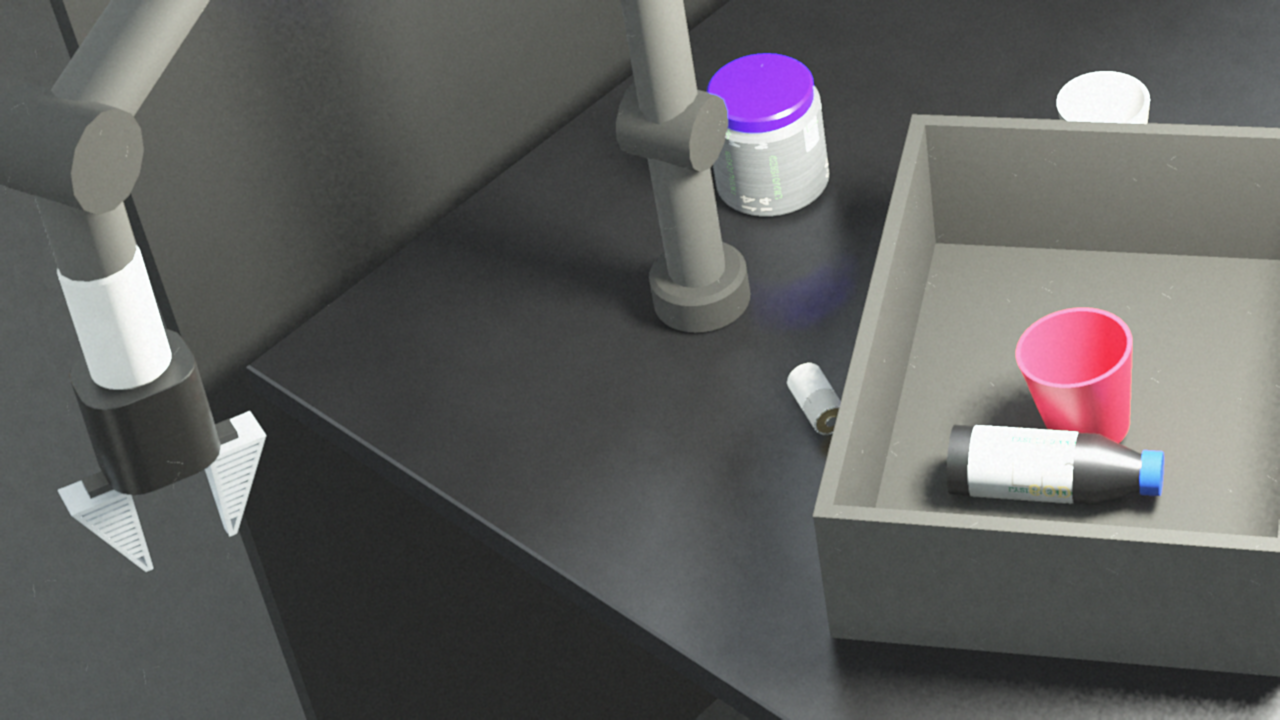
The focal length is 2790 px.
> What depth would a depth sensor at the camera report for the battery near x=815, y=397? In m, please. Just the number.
1.99
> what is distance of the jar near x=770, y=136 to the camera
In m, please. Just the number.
2.11
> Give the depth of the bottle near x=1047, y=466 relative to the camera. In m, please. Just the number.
1.88
